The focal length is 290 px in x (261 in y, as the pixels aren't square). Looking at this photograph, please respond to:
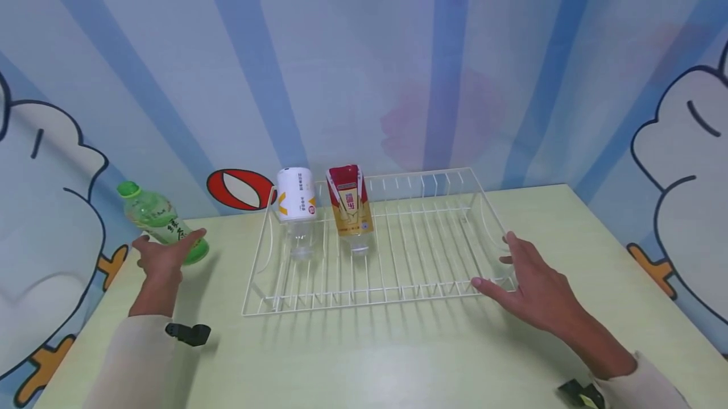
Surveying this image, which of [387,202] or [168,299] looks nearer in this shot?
[168,299]

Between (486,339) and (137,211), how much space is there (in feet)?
2.061

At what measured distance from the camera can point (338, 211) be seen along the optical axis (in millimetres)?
513

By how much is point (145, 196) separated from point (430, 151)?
52.8cm

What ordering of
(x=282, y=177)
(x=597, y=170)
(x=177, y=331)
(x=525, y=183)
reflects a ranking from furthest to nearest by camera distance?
(x=525, y=183) > (x=597, y=170) > (x=282, y=177) > (x=177, y=331)

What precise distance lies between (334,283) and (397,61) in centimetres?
42.8

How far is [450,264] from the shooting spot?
55.3cm

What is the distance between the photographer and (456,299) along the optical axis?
0.507m

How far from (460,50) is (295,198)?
0.368 meters

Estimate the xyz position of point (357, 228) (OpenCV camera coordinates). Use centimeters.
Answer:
(-1.3, 4.5, 50.7)

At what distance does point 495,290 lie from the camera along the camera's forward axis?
1.236ft

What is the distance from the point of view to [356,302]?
51.6 centimetres

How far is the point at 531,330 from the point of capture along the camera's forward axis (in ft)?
1.514

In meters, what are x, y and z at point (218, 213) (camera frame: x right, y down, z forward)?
(-0.339, 0.023, 0.682)

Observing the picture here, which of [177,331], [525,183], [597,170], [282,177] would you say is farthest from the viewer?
[525,183]

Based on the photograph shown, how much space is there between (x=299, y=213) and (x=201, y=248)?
0.260m

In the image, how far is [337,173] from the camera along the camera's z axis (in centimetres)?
51.5

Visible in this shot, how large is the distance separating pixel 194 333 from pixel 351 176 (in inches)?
14.05

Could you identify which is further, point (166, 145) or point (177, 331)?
point (166, 145)

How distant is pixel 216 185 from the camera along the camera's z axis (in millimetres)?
613

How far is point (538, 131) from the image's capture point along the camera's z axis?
57.7 cm

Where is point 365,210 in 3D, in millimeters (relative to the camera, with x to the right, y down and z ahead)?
(1, 12, 513)
